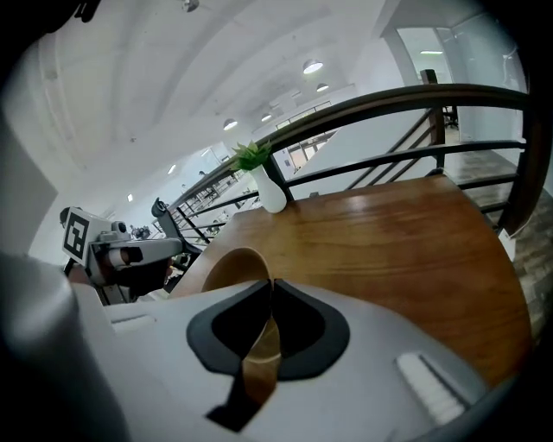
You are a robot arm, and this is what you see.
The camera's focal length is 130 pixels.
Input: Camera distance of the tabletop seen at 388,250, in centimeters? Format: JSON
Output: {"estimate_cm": 21.0}
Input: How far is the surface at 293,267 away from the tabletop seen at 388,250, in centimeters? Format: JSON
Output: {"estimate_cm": 21.5}
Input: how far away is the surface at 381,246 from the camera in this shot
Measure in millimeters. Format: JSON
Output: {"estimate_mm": 226}
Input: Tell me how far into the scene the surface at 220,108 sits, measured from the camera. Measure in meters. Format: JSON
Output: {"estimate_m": 4.203}
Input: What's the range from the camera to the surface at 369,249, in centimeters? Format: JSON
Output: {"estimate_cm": 23.8}
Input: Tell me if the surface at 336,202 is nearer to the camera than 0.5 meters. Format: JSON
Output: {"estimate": true}
